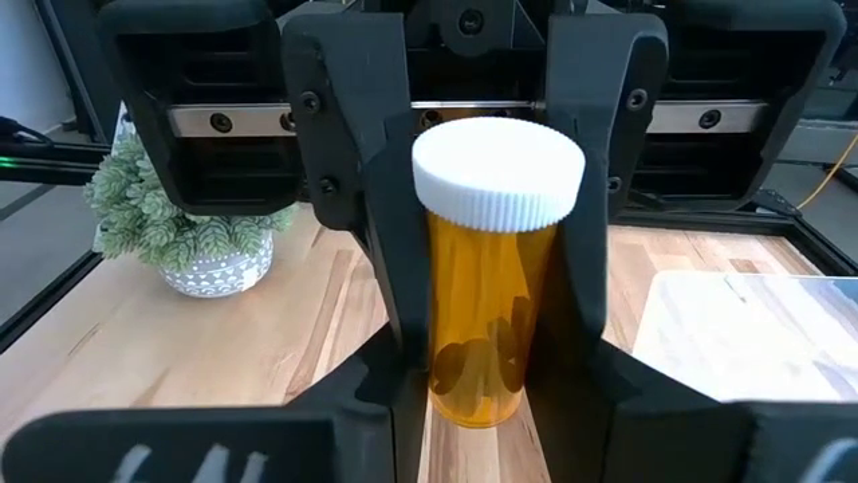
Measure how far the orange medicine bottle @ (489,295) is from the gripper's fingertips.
3.4 cm
